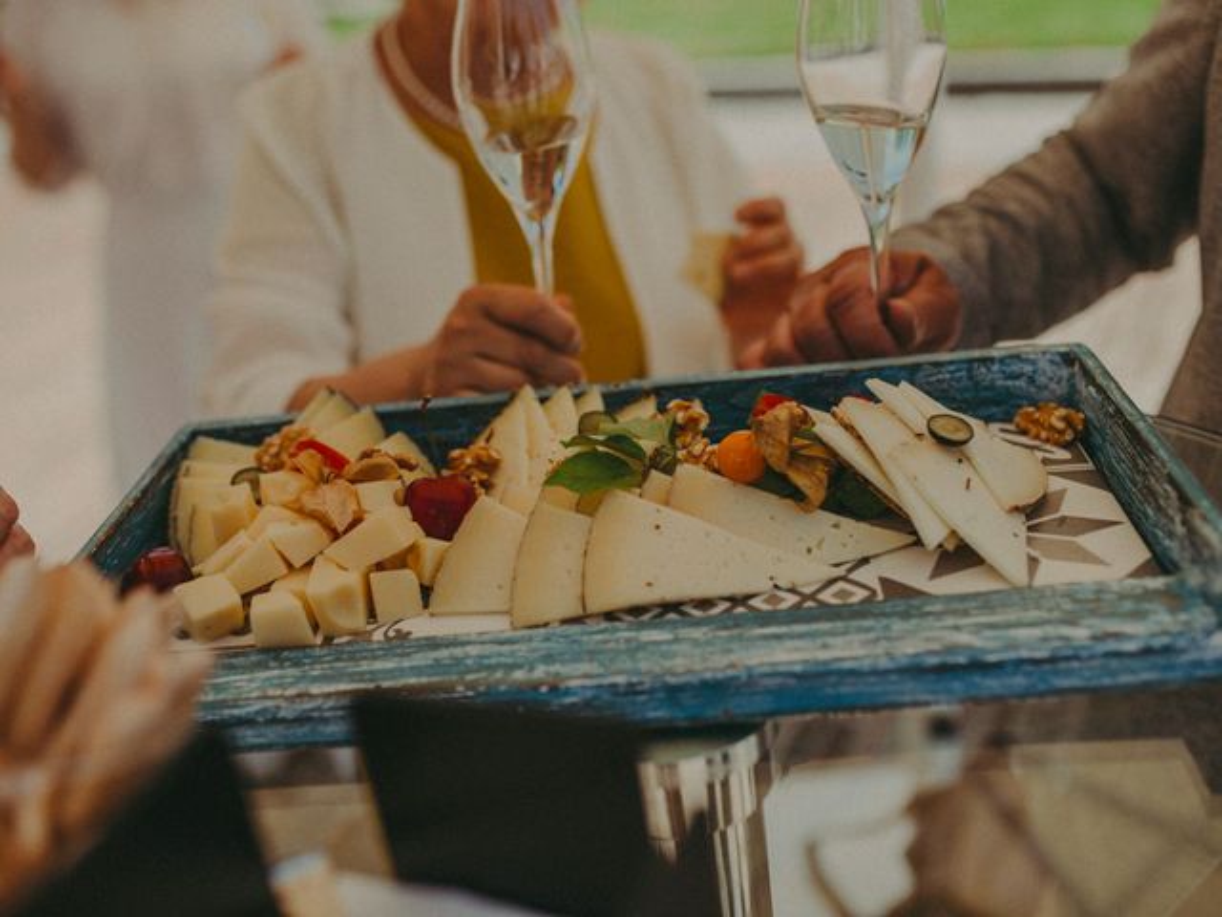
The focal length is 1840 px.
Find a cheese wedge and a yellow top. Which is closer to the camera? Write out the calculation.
Cheese wedge: at (678, 558), depth: about 77.3 cm
Yellow top: at (571, 258), depth: about 142.2 cm
Depths: 77.3 < 142.2
Closer: cheese wedge
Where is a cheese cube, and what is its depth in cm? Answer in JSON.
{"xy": [375, 539], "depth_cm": 80.9}
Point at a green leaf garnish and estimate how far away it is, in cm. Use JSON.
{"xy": [594, 472], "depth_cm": 80.6}
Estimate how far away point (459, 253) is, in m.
1.401
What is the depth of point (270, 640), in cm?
76.3
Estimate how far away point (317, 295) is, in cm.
137.3
